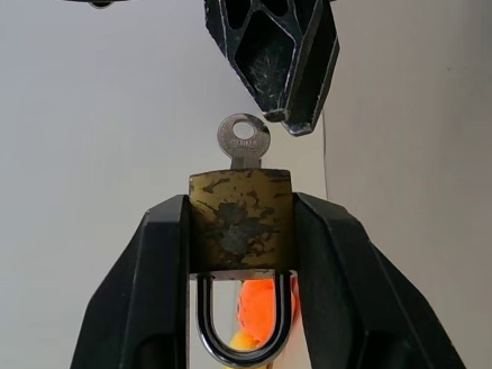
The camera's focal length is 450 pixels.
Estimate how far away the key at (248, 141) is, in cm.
10.4
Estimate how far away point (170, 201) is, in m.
0.094
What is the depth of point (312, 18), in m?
0.088
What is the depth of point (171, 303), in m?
0.063
